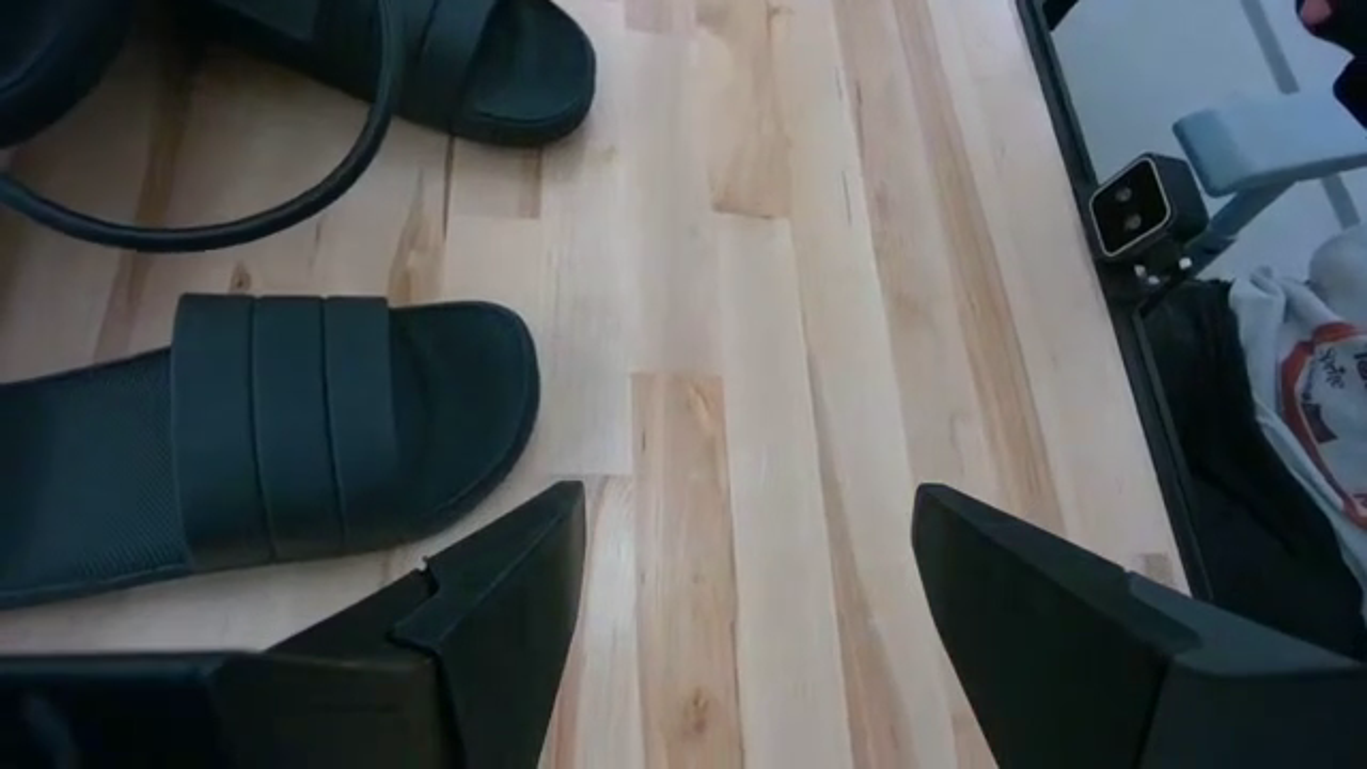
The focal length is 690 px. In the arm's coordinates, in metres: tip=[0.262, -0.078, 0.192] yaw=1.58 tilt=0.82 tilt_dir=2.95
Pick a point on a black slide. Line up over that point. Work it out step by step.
Black slide: at (295, 438)
Going straight down, the gripper lands at: (614, 640)
Error right in the image ~ -0.117 m
Error up in the image ~ 0.054 m
Image right, in the arm's axes = (cos(yaw), sin(yaw)) = (cos(1.58), sin(1.58)) = (-0.009, 1.000)
Image up, in the arm's axes = (-sin(yaw), cos(yaw)) = (-1.000, -0.009)
Move = error right * image right + error up * image up = -0.117 * (-0.009, 1.000) + 0.054 * (-1.000, -0.009) = (-0.053, -0.117) m
Goal = tip + move = (0.262, -0.078) + (-0.053, -0.117) = (0.209, -0.195) m
Length of the move = sqrt((-0.053)**2 + (-0.117)**2) = 0.128 m
Lined up to begin with (within 0.02 m)? 0.128 >= 0.02, so no
